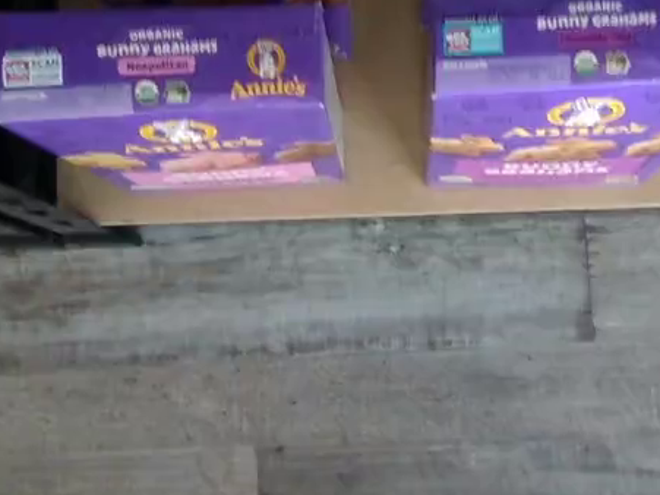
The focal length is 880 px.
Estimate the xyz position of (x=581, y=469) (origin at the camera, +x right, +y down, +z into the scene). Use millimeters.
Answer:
(172, 151, 594)

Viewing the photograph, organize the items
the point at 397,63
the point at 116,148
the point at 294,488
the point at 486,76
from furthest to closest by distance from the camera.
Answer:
the point at 294,488, the point at 397,63, the point at 116,148, the point at 486,76

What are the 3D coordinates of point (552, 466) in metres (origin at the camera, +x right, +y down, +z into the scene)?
(0.152, 0.150, 0.597)

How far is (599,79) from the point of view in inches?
14.20

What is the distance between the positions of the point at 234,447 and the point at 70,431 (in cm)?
11.5

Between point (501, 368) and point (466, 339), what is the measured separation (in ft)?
0.104

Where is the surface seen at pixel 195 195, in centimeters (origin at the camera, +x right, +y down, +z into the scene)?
(-8.6, -3.3, 57.2)

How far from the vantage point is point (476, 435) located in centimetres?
60.4

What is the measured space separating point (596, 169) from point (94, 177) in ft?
1.029

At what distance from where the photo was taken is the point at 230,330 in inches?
24.87

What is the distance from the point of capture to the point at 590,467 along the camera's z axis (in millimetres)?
594

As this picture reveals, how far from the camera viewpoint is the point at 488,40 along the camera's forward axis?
0.365m

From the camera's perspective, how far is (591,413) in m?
0.599

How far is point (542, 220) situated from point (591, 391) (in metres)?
0.125

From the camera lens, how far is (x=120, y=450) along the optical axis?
0.626 metres

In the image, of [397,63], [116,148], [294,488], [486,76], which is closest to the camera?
[486,76]

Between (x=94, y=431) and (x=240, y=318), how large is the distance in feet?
0.413

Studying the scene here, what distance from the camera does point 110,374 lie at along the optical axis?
63.5 cm

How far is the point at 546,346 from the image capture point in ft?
1.998

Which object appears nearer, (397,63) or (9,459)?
(397,63)

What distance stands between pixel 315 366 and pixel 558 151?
25.1 cm

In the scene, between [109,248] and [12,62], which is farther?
[109,248]

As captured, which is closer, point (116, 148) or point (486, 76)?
point (486, 76)
